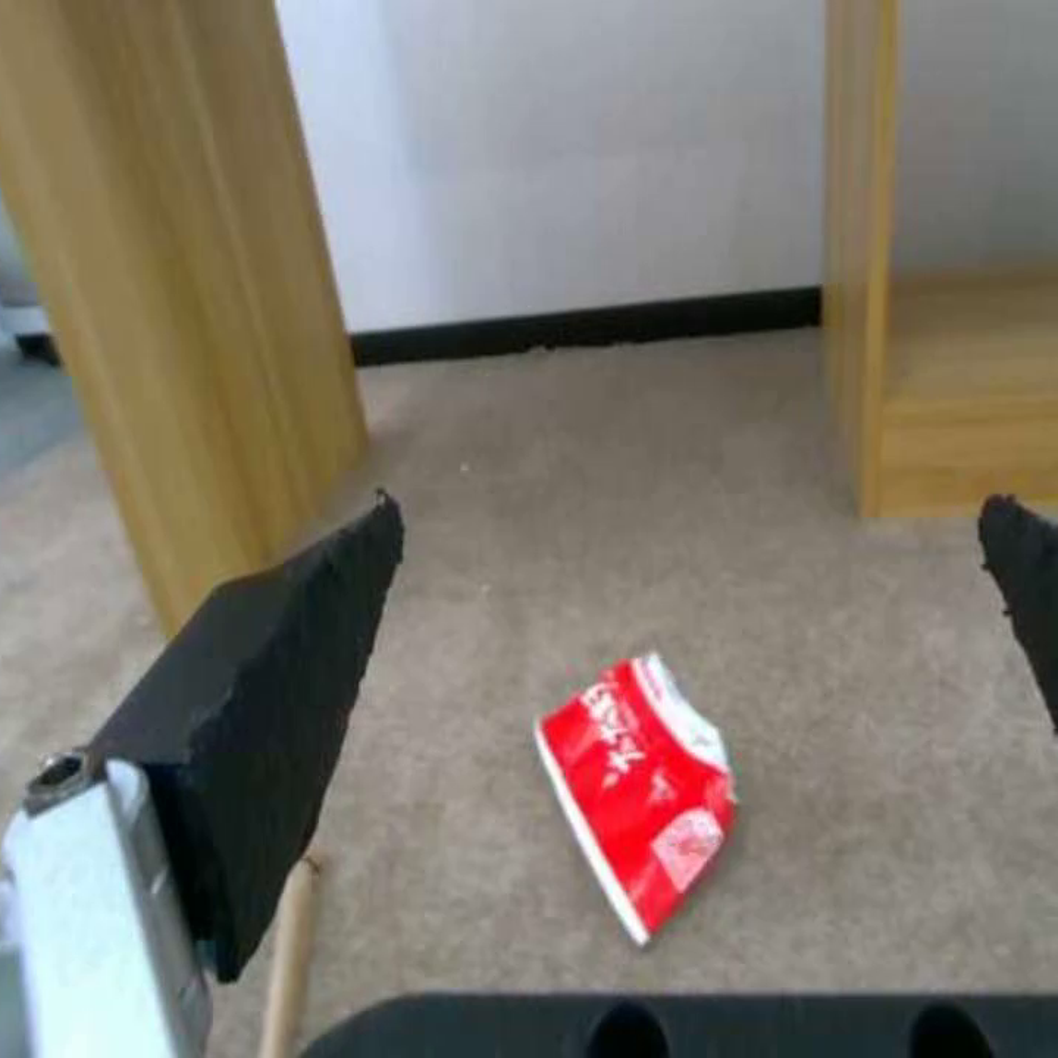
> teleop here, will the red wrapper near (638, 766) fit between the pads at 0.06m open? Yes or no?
No
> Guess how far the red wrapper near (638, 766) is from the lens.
44.2cm
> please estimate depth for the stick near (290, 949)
40.9cm
